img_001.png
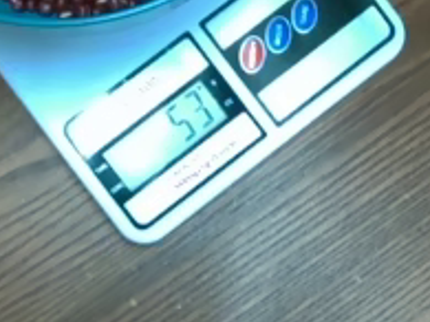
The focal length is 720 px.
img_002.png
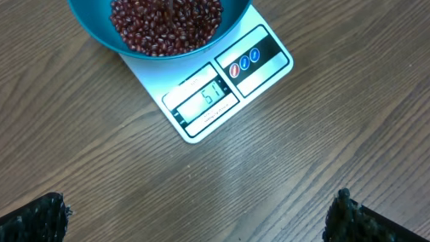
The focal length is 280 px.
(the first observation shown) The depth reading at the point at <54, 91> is 11.7 inches.
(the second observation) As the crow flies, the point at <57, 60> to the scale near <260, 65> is 9.4 inches.
